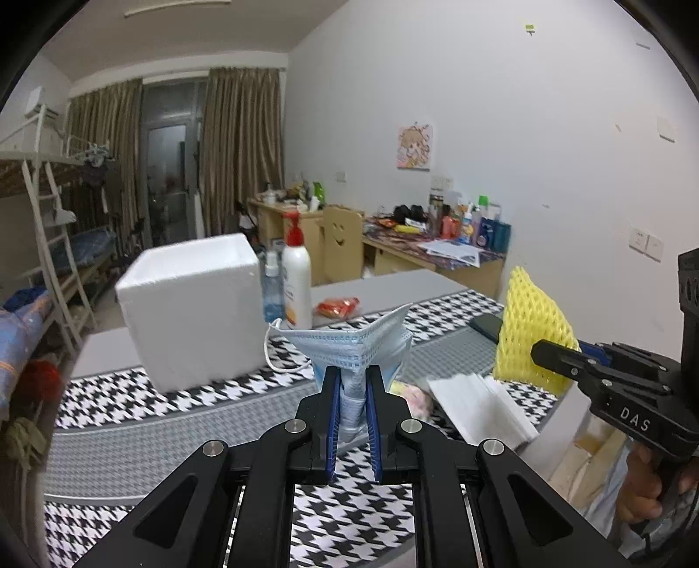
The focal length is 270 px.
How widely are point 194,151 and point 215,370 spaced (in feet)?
12.660

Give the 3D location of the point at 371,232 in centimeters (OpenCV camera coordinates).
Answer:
(9.5, -34.1, 125.3)

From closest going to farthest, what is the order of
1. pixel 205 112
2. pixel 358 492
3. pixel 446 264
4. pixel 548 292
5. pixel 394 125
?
pixel 358 492 → pixel 446 264 → pixel 548 292 → pixel 394 125 → pixel 205 112

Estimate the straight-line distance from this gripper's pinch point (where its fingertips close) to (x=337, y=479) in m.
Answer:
0.164

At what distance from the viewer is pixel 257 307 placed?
0.309 meters

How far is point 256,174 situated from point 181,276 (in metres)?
3.736

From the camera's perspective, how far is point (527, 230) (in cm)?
104.2

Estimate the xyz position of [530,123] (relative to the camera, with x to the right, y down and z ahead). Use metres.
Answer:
(0.840, -0.849, 0.836)

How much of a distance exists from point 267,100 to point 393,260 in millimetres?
3515

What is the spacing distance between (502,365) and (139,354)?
14.86 inches

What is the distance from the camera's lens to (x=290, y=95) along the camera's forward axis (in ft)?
9.314

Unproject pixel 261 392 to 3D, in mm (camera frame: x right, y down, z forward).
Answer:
(-117, 115, 322)

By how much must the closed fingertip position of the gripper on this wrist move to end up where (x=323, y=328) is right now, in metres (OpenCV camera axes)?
(-0.049, 0.009, 0.341)

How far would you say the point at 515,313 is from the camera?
16.7 centimetres

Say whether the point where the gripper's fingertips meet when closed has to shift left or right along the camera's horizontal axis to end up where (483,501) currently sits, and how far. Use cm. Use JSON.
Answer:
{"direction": "right", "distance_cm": 3.7}

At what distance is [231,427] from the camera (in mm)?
264

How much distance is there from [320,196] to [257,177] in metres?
1.417

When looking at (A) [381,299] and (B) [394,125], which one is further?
(B) [394,125]

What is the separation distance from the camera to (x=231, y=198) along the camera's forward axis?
322.4cm

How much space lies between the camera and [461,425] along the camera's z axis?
238 millimetres

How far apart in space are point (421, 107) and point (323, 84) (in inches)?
61.19

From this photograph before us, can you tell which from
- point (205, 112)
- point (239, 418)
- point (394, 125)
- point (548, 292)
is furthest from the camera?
point (205, 112)

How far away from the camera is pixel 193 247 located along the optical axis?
0.375 meters

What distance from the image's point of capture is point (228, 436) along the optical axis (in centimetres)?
25.3

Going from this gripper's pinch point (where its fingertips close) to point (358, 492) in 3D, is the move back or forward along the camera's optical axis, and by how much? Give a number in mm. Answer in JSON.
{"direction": "forward", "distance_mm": 79}

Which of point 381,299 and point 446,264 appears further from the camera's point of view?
point 446,264
